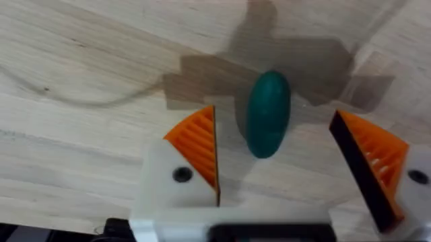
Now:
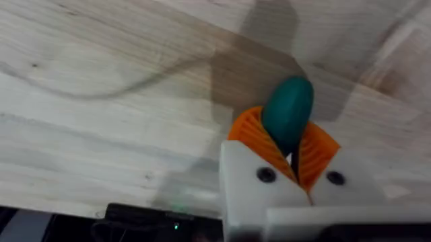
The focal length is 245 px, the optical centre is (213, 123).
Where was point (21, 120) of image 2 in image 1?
[32, 139]
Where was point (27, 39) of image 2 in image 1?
[42, 68]
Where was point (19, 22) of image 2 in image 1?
[36, 53]
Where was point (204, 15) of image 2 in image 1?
[194, 44]
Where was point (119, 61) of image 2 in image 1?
[121, 84]
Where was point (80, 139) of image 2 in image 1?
[84, 155]
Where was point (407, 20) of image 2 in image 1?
[365, 44]
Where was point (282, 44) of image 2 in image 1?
[262, 66]
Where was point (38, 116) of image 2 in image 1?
[47, 135]
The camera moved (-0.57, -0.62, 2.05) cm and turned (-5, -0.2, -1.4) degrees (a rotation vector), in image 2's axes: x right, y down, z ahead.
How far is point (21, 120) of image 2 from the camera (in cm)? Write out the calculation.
Same point in image 1: (32, 139)
Lens distortion: small
Corrected for the turn = (32, 139) rotated by (5, 0.2, 1.4) degrees = (33, 113)
Parallax in x = 33 - 21 = 12 px
Pixels from centre = 33 - 213 = -180 px
Depth = (focal length × move right - pixels from centre × move ahead) / parallax = (245 × (-0.57) - (-180) × 2.05) / 12 = (-139.65 - (-369)) / 12 = 229.35 / 12 = 19.1 cm
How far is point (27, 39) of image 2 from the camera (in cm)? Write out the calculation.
Same point in image 1: (42, 68)
Lens distortion: small
Corrected for the turn = (42, 68) rotated by (5, 0.2, 1.4) degrees = (41, 41)
Parallax in x = 41 - 27 = 14 px
Pixels from centre = 41 - 213 = -172 px
Depth = (focal length × move right - pixels from centre × move ahead) / parallax = (245 × (-0.57) - (-172) × 2.05) / 14 = (-139.65 - (-352.6)) / 14 = 212.95 / 14 = 15.2 cm
